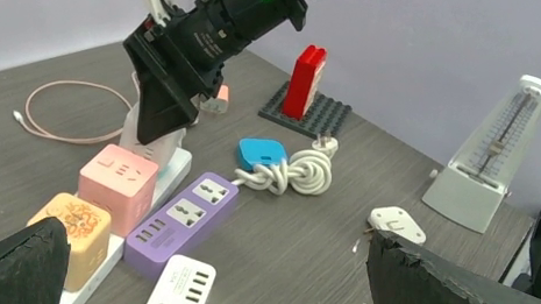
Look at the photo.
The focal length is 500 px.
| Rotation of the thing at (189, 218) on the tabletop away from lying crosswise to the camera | 61 degrees |
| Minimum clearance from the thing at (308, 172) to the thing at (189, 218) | 36 millimetres |
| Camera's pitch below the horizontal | 34 degrees |
